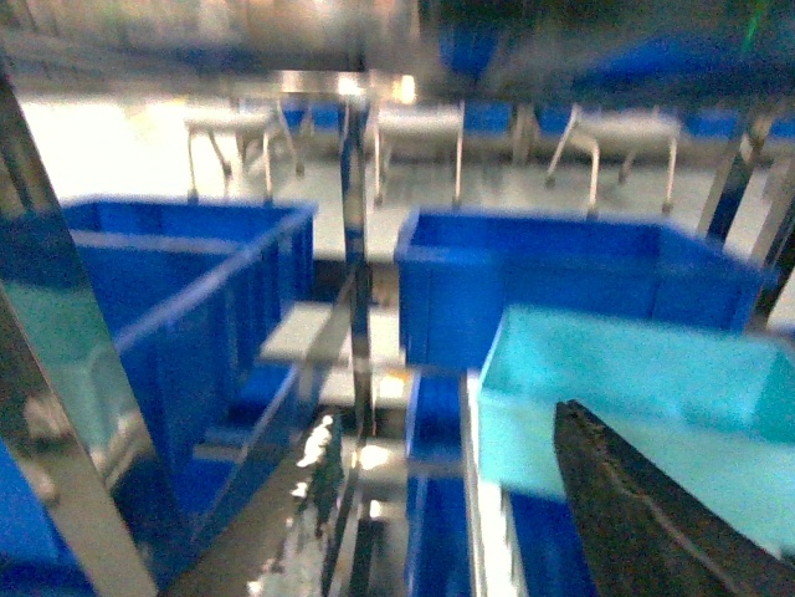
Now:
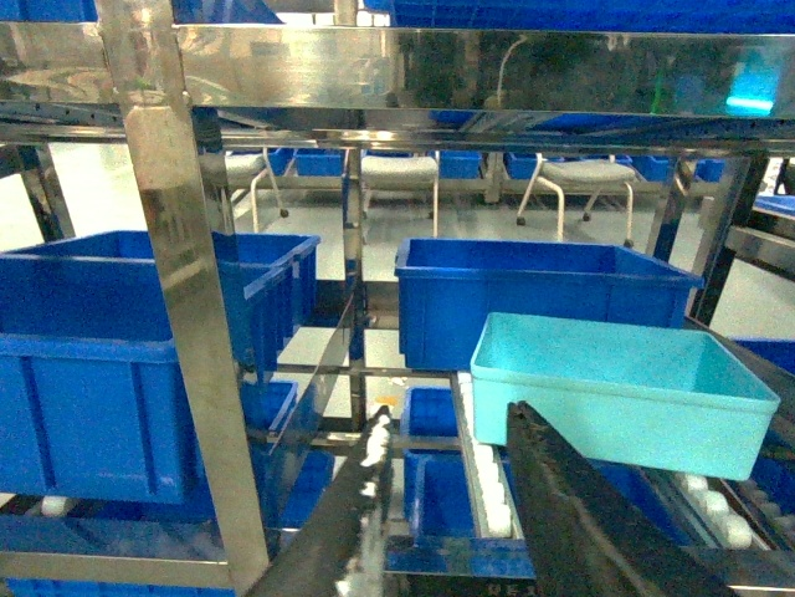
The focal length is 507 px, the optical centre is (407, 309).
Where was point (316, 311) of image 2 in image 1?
[318, 285]
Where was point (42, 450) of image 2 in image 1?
out of view
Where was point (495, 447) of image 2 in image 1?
[503, 490]
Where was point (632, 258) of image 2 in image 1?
[684, 242]
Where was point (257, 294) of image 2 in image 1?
[214, 289]
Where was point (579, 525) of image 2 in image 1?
on the gripper
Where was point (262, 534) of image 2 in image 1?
out of view
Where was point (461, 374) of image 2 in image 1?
[470, 380]
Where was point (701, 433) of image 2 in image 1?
[778, 494]
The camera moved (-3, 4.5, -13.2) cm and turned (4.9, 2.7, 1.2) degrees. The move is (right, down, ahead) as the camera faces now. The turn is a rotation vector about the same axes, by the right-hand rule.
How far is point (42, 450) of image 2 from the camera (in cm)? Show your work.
Match in image 1: out of view, so can't triangulate
Depth ≈ 46.1 cm
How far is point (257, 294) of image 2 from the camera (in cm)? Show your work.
Match in image 1: (214, 289)
Lens distortion: small
With the camera's turn undone = (214, 289) rotated by (-4.9, -2.7, -1.2) degrees = (186, 337)
Shift in x = 186 - 257 = -71 px
Pixels from centre = 186 - 407 = -221 px
Depth = (focal length * move right - pixels from centre * move ahead) / shift = (507 * (-3) - (-221) * (-13.2)) / (-71) = (-1521 - 2917.2) / (-71) = -4438.2 / (-71) = 62.5 cm
